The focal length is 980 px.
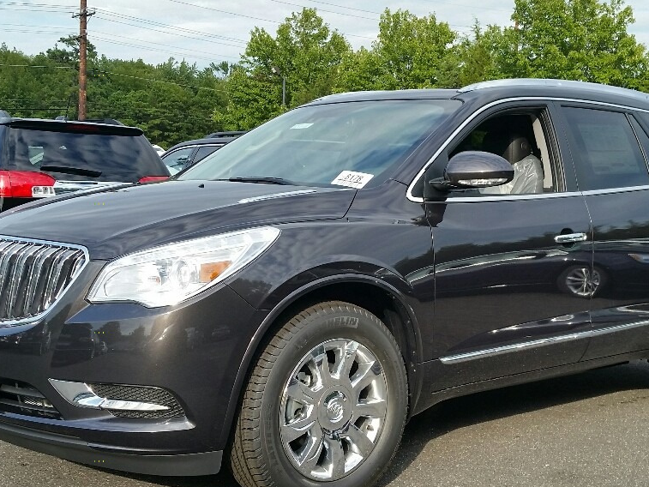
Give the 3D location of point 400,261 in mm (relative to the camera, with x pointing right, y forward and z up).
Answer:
(323, 4148, -78)

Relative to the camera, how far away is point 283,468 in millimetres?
3745

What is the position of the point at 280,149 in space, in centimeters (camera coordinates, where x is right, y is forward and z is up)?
(-23, 518, 49)

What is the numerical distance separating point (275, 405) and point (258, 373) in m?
0.14

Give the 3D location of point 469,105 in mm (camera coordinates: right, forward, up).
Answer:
(718, 4836, 682)

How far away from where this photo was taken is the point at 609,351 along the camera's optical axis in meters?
5.22

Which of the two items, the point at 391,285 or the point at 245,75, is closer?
the point at 391,285

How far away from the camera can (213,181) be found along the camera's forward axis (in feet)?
15.7

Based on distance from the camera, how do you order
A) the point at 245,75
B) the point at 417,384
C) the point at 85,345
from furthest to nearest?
1. the point at 245,75
2. the point at 417,384
3. the point at 85,345

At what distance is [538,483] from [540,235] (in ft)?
3.88

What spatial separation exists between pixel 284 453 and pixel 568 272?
187 cm

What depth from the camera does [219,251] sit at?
3686mm

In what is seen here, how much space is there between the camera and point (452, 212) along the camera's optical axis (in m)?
4.44

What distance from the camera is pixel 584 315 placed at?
195 inches

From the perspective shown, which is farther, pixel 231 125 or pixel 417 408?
pixel 231 125

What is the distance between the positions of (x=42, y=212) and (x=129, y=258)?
89cm

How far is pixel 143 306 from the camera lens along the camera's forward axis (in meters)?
3.53

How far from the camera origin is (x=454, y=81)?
58794 millimetres

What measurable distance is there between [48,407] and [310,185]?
152cm

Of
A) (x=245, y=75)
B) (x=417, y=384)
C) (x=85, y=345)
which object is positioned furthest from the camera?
(x=245, y=75)

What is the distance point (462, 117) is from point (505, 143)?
1.65 ft

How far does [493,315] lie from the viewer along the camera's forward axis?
178 inches

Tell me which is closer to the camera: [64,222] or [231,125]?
[64,222]
